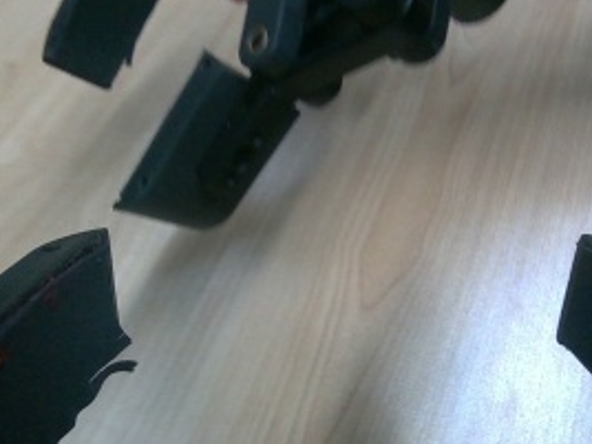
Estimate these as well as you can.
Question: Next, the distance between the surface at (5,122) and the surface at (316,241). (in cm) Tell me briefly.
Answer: approx 17.1 cm

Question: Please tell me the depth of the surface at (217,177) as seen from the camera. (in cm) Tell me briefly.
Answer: Approximately 10.5 cm.

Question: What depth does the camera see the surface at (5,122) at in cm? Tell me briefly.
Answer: Close to 24.1 cm.

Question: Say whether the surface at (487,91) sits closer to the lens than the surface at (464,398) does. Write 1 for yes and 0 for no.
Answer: 0

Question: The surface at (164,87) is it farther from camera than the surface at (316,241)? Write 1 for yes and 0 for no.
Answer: 1

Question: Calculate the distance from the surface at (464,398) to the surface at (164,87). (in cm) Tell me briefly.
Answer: Estimated: 20.1 cm.

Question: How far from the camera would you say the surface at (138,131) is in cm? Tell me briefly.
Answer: The depth is 23.4 cm.

